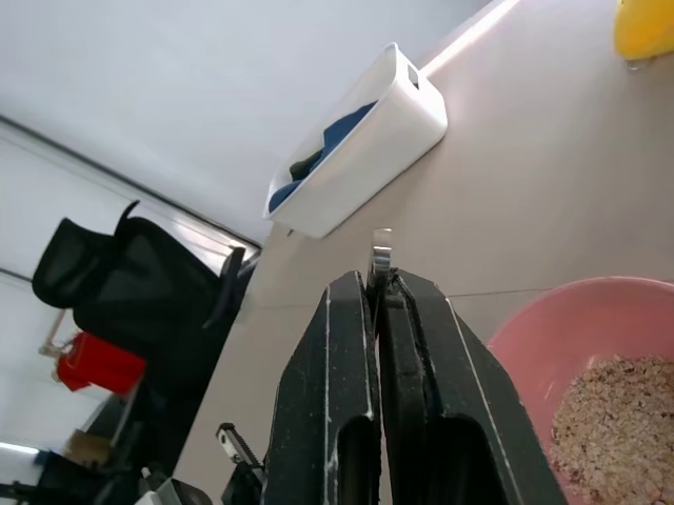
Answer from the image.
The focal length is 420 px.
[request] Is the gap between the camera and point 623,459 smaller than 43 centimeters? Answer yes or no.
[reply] yes
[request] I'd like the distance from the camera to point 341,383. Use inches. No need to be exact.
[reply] 2 inches
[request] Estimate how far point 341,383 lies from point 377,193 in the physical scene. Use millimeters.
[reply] 458 millimeters
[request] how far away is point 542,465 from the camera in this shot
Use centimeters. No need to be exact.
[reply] 5 centimeters
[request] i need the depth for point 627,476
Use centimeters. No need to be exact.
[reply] 17 centimeters
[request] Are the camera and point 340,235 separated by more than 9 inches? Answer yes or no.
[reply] yes
